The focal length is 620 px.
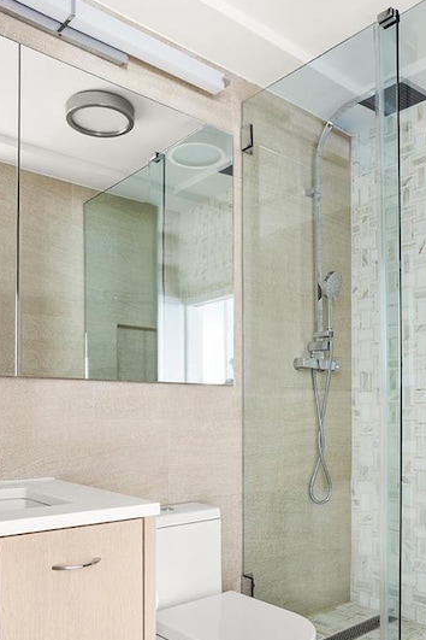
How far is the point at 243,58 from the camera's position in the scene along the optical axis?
2.54 metres

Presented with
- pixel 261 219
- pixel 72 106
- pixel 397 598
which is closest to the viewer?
pixel 397 598

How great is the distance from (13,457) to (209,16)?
161cm

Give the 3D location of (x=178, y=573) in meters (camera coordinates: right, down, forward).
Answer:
(-0.11, 0.82, 1.94)

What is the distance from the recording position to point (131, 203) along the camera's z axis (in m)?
2.26

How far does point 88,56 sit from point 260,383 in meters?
1.29

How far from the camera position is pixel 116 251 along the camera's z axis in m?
2.19

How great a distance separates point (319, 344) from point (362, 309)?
236 millimetres

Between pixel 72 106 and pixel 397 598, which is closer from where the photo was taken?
pixel 397 598

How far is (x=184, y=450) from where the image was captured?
2.29 meters

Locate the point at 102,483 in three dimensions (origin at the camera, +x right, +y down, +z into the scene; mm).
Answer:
(-370, 552, 2047)

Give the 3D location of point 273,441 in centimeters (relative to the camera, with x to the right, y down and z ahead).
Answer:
(23, 47, 236)

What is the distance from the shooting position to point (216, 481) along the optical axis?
2.36m

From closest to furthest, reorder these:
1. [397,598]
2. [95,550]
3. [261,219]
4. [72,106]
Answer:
[95,550]
[397,598]
[72,106]
[261,219]

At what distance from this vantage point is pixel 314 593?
215cm

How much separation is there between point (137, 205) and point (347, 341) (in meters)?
0.87

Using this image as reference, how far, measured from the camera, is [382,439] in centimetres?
195

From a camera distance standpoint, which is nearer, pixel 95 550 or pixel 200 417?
pixel 95 550

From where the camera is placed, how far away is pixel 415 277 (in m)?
1.92

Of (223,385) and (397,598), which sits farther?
(223,385)

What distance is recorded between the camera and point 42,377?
1.95 meters

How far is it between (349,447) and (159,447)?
0.67m

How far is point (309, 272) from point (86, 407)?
941 mm
